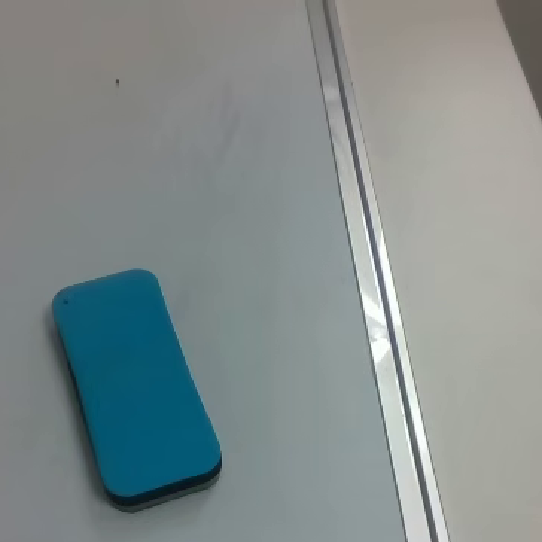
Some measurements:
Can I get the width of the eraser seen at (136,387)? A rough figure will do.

5 cm

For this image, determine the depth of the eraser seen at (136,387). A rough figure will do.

43 cm

